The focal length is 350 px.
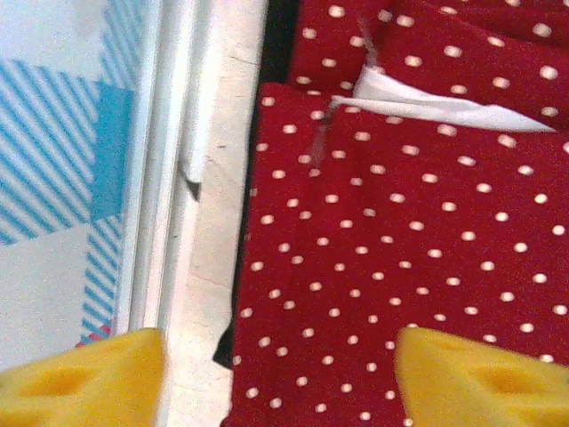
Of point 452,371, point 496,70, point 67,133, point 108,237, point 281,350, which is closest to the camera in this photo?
point 452,371

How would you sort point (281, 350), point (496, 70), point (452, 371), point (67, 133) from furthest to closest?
point (67, 133), point (281, 350), point (496, 70), point (452, 371)

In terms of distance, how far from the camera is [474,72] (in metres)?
0.11

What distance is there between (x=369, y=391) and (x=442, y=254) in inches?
2.32

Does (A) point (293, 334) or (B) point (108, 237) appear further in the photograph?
(B) point (108, 237)

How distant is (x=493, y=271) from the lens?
11.8 cm

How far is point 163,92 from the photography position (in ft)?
0.71

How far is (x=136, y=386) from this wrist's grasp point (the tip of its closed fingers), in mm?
36

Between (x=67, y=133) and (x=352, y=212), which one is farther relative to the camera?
(x=67, y=133)

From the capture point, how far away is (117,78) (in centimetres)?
21.6

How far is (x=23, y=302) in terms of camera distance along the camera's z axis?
7.30 inches

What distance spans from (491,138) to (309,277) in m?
0.08

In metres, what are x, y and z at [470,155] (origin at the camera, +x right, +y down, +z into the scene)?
(0.063, -0.020, 0.115)

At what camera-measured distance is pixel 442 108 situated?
0.380 ft

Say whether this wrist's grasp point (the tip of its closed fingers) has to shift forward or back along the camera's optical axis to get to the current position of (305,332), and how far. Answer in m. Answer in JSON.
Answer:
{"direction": "forward", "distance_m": 0.041}

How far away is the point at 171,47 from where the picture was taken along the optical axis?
0.21 meters

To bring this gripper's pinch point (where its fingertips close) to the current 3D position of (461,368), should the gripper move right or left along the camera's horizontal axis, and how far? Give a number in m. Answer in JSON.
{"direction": "right", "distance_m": 0.035}

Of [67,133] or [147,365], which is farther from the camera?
[67,133]

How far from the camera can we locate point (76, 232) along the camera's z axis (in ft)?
0.70

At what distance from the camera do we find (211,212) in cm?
19.1

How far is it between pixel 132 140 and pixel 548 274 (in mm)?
232

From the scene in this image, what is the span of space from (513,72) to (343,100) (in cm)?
5.3

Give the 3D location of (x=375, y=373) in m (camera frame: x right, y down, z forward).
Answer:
(0.037, 0.061, 0.133)

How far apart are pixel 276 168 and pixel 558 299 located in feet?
0.34

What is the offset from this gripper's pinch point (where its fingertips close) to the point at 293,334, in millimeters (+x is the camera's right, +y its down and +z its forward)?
(5, 10, 40)

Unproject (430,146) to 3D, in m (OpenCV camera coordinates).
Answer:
(0.051, -0.023, 0.117)

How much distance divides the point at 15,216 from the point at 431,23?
7.78 inches
